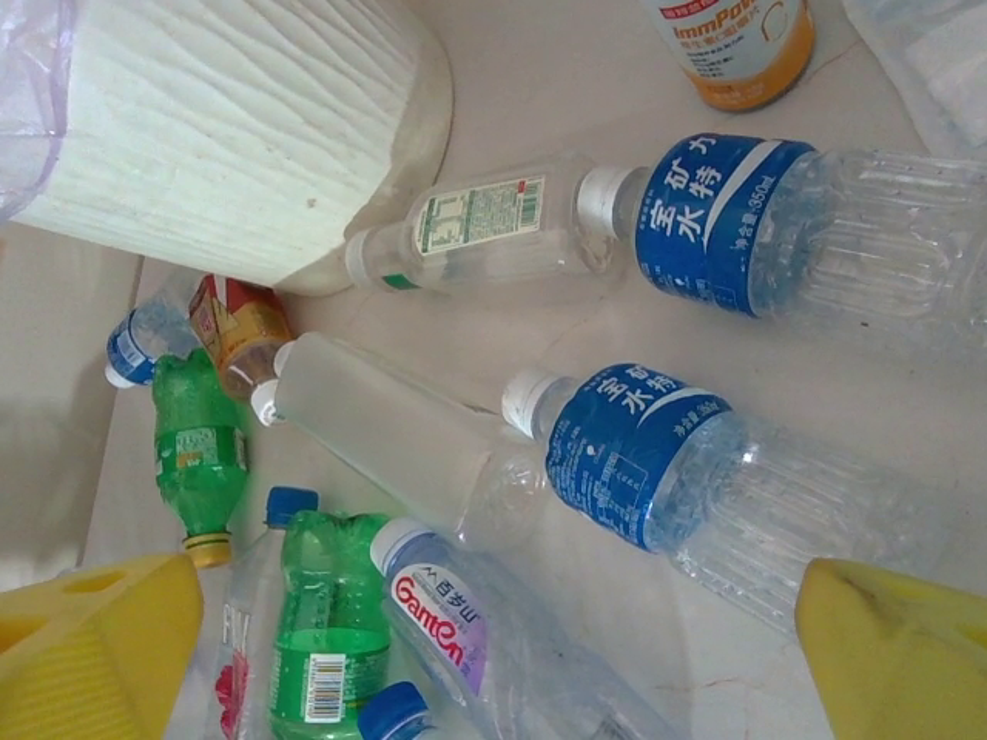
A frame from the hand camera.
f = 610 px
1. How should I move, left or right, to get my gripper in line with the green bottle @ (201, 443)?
left
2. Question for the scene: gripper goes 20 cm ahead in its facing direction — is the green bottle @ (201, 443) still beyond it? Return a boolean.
true
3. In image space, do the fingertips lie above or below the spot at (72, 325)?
below
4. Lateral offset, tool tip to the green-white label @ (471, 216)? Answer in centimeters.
left by 1.3 cm
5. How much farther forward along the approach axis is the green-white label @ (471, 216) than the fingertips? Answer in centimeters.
21.7 cm
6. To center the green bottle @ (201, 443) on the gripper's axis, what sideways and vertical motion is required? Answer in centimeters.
left by 21.2 cm, down by 17.0 cm
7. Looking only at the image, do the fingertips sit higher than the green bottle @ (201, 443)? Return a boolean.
false
